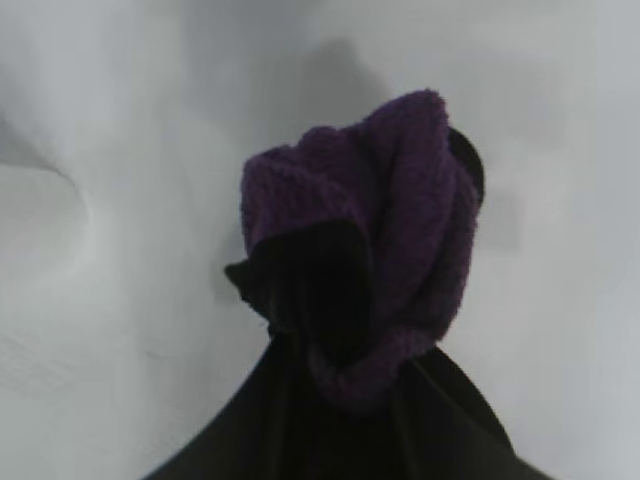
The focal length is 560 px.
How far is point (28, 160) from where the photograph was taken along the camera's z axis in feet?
0.868

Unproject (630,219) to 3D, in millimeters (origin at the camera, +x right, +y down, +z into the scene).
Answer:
(106, -7, 191)

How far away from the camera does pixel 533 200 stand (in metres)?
0.200

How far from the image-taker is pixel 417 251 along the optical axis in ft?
0.360

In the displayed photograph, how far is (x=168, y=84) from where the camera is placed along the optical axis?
0.242 metres

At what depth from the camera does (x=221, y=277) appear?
0.781 feet

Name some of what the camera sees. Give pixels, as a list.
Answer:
- purple-tinted rag (373, 232)

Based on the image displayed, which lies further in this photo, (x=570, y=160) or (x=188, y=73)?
(x=188, y=73)

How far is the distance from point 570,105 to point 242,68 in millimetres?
128

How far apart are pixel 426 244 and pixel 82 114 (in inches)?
7.99

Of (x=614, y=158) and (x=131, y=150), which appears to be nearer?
(x=614, y=158)

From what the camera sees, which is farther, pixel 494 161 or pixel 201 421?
pixel 201 421

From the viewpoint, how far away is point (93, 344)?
10.14 inches

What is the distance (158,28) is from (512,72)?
0.149 meters

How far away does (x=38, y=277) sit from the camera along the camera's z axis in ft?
0.854

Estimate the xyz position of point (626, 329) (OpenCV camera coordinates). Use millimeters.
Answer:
(105, 30, 193)

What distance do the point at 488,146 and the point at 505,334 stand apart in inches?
2.72

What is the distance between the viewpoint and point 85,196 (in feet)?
0.842
